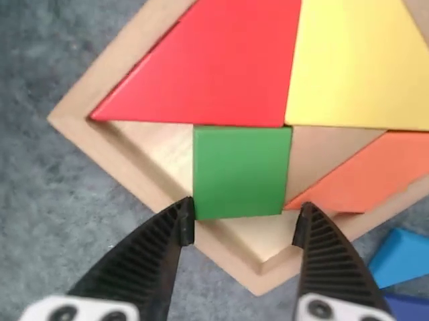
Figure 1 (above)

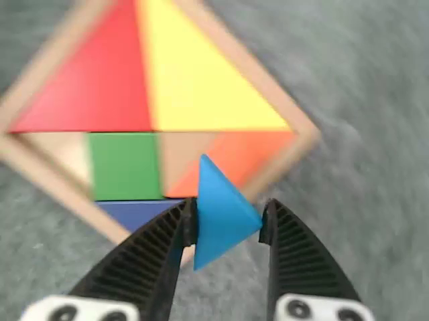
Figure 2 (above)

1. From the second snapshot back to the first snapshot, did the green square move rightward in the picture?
yes
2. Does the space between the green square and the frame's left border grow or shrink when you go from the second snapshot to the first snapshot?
grow
